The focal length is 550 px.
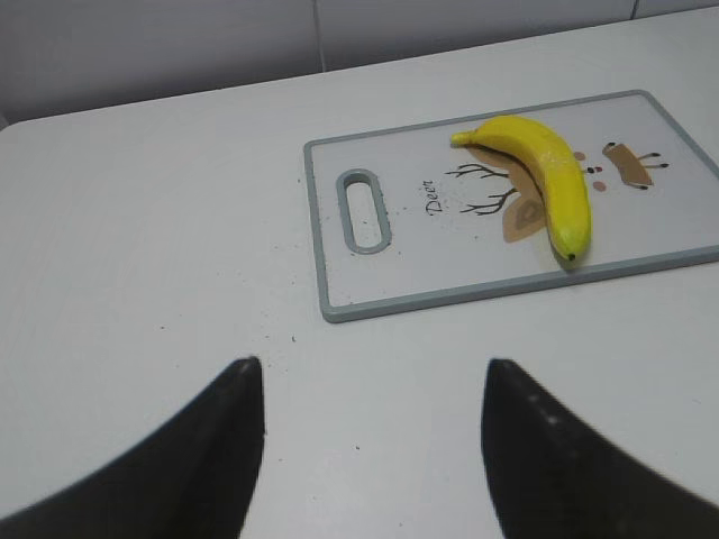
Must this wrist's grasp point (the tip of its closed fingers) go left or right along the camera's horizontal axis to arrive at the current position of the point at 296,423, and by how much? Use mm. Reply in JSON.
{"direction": "left", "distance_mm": 46}

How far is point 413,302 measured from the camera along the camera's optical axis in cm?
41.3

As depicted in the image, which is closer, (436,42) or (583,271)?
(583,271)

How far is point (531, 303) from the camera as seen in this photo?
41.0cm

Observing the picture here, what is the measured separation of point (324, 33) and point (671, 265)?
448mm

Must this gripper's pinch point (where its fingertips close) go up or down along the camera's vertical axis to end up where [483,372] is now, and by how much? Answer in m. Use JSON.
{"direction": "down", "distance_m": 0.049}

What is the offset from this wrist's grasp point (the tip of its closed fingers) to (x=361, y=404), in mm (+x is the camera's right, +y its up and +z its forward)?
(-3, -69, 248)

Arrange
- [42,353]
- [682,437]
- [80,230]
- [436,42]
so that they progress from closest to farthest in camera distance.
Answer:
[682,437] → [42,353] → [80,230] → [436,42]

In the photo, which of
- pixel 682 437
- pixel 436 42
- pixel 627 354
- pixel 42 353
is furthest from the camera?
pixel 436 42

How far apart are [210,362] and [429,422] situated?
16.2 centimetres

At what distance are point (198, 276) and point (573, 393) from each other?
296mm

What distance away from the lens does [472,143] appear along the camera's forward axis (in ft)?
1.714

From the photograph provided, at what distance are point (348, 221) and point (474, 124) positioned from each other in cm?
17.6

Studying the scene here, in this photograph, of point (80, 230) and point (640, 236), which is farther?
point (80, 230)

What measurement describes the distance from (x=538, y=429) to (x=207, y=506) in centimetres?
5.2

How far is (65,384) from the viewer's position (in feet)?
1.300

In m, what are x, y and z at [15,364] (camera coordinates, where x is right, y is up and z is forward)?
(-0.257, -0.082, 0.411)

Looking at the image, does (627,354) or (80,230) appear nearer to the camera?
(627,354)

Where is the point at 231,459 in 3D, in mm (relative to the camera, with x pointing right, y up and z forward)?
(-23, -36, 96)

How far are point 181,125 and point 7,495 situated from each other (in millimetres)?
386

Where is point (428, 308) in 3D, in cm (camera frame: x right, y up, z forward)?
(4.9, -4.1, 41.5)

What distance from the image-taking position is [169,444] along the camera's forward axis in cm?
8.3

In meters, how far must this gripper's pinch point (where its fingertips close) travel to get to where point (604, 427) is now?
0.280

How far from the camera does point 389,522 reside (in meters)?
0.319

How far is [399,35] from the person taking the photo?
2.172 ft

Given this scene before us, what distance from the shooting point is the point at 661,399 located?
35.5 centimetres

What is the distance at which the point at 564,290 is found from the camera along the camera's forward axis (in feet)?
1.366
